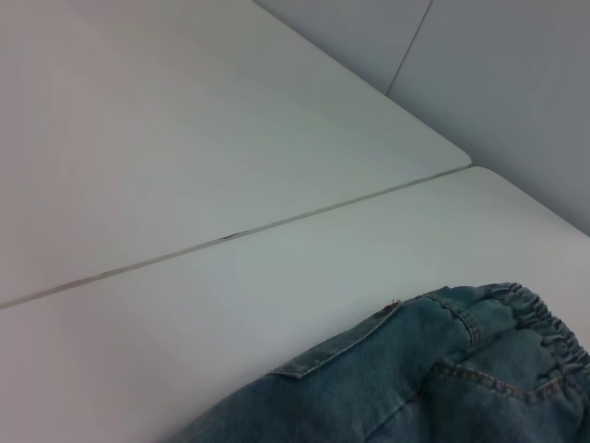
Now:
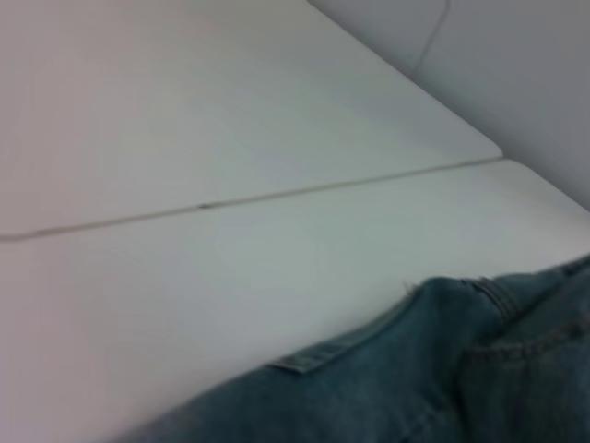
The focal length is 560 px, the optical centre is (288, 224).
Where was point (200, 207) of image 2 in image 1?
[225, 236]
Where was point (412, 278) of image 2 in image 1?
[402, 283]
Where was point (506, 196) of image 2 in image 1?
[476, 201]
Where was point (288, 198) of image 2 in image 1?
[294, 221]
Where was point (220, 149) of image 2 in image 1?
[233, 182]
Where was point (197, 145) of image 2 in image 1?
[214, 180]
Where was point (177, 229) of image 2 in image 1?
[210, 257]
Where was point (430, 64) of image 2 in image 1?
[404, 81]
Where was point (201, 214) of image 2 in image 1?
[227, 242]
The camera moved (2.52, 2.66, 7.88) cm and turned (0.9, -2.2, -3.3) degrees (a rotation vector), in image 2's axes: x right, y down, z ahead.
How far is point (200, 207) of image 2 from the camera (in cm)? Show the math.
In image 1: (225, 236)
Lens distortion: small
With the camera's turn undone = (225, 236) rotated by (-0.9, 2.2, 3.3) degrees = (246, 242)
Parallax in x = 246 - 200 = 46 px
Pixels from centre = 246 - 288 = -42 px
Depth = (focal length * move right - pixels from centre * move ahead) / parallax = (560 * 2.52 - (-42) * 7.88) / 46 = (1411.2 - (-330.96)) / 46 = 1742.16 / 46 = 37.9 cm
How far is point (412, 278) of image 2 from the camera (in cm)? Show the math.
In image 1: (402, 283)
Lens distortion: small
With the camera's turn undone = (402, 283) rotated by (-0.9, 2.2, 3.3) degrees = (421, 300)
Parallax in y = 300 - 278 = 22 px
Pixels from centre = 300 - 224 = 76 px
Depth = (focal length * move down - pixels from centre * move ahead) / parallax = (560 * 2.66 - 76 * 7.88) / 22 = (1489.6 - 598.88) / 22 = 890.72 / 22 = 40.5 cm
